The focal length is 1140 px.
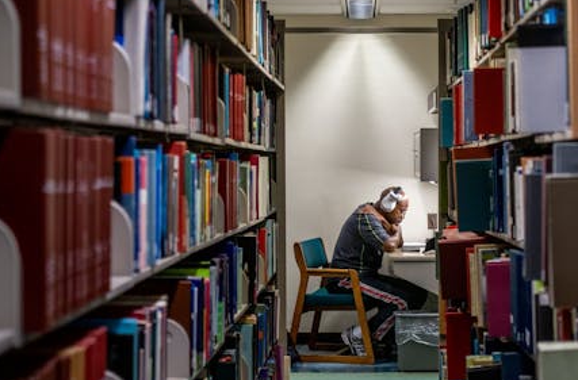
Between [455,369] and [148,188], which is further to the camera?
[455,369]

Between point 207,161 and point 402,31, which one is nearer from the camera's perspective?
point 207,161

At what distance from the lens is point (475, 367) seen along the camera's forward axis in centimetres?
429

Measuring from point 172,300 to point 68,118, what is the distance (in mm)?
1320

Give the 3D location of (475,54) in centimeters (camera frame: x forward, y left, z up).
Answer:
(553, -91, 66)

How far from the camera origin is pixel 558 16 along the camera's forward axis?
3568 millimetres

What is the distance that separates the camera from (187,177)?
11.3 feet

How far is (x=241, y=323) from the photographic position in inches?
198

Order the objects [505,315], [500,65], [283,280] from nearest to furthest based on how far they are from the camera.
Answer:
[505,315] < [500,65] < [283,280]

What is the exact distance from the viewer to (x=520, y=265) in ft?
11.9

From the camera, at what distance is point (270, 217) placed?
674cm

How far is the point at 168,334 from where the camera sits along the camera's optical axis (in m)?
3.35

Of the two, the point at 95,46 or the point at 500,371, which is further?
the point at 500,371

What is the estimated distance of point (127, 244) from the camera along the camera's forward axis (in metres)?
2.55

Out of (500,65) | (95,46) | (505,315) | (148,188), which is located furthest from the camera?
(500,65)

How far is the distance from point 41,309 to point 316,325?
22.2 ft

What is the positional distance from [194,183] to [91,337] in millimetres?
1339

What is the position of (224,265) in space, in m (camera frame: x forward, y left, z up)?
(4.24, 0.24, -0.28)

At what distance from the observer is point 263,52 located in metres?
6.13

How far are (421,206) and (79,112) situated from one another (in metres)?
7.11

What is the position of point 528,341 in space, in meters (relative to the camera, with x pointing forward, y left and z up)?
(3.54, -0.75, -0.48)

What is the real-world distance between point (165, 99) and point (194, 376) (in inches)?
35.7

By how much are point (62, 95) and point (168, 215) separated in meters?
1.10
